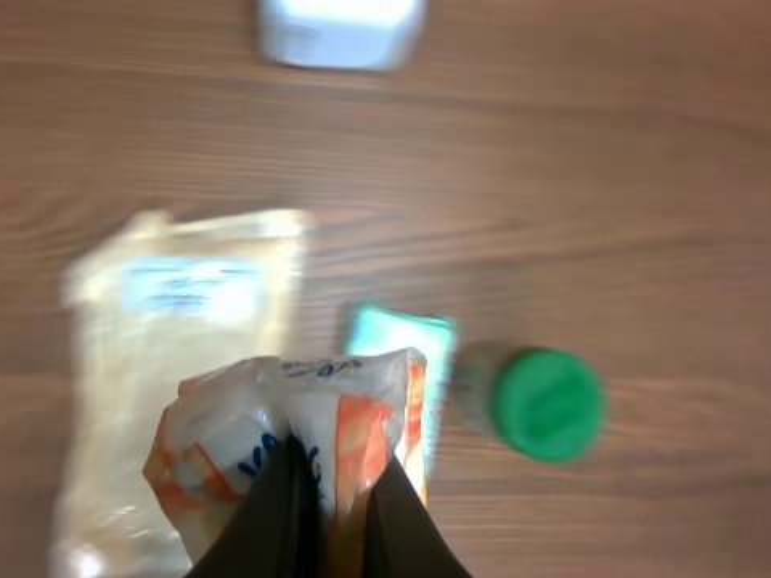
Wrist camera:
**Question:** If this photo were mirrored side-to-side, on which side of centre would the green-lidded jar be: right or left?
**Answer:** Left

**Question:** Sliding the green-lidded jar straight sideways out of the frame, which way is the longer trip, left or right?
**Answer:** Left

